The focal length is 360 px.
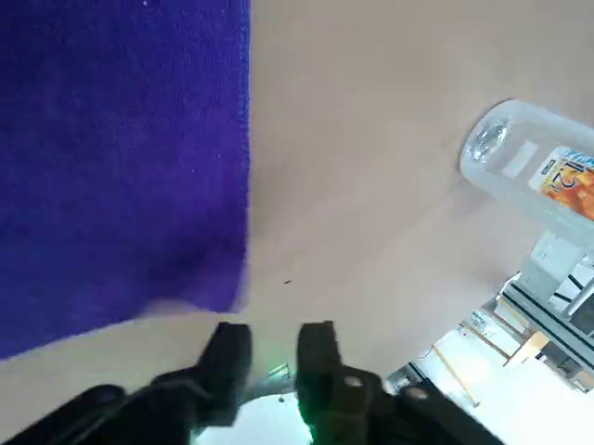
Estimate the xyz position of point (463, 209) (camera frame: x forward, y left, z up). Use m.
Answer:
(0.434, -0.199, 0.020)

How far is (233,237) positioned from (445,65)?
203 millimetres

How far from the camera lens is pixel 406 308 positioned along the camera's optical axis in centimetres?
53.7

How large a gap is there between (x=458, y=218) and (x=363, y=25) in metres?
0.30

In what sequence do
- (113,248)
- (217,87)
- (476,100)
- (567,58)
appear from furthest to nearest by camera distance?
(567,58), (476,100), (113,248), (217,87)

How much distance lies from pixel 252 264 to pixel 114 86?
0.16 m

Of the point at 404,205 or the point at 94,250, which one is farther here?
the point at 404,205

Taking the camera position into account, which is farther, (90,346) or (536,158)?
(536,158)

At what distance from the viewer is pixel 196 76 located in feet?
0.57

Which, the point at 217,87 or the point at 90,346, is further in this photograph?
the point at 90,346

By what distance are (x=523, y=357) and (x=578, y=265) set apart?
104.2 cm

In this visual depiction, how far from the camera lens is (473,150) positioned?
346mm

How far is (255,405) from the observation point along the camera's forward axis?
0.42 meters

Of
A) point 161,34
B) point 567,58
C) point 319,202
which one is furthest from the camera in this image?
point 567,58

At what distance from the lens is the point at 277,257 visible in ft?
0.97

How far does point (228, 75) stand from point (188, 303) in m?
0.17

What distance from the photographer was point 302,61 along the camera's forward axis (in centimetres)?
20.3

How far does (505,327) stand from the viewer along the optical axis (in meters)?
3.63

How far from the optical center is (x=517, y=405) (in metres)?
3.28

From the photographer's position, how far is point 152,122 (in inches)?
6.99

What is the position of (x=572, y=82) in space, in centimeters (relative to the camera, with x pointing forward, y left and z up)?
(38.4, -29.4, 15.6)

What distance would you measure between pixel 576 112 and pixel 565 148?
8.08 inches

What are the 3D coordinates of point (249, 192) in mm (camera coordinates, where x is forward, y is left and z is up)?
(240, 34, 23)
